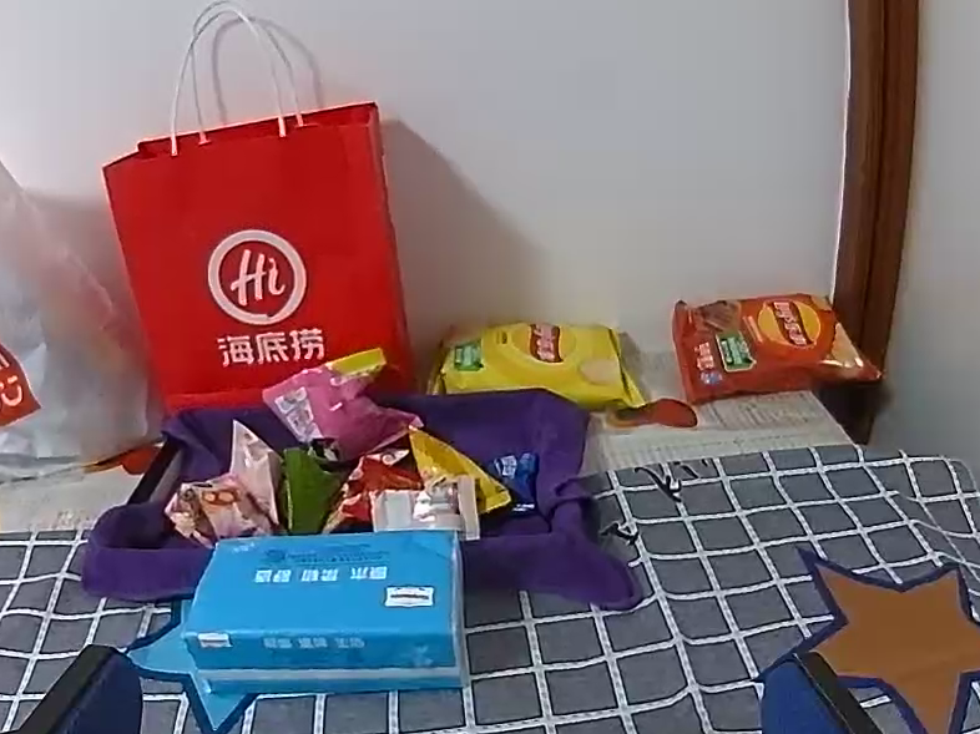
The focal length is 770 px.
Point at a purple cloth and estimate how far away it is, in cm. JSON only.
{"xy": [136, 556], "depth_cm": 49.3}
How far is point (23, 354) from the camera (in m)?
0.594
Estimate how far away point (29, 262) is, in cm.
57.3
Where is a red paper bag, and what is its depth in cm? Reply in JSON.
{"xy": [253, 234], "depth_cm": 59.3}
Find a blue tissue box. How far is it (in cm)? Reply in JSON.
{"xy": [358, 601], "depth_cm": 41.2}
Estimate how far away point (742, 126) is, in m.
0.656
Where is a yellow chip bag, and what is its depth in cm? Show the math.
Pixel: (579, 364)
Edge pixels: (441, 351), (627, 370)
Span in pixels = √((627 - 441)² + (370 - 351)²) = 187 px
True span ≈ 16.9 cm
Distance = focal length · true span / span in pixels = 770 · 16.9 / 187 = 69.6 cm
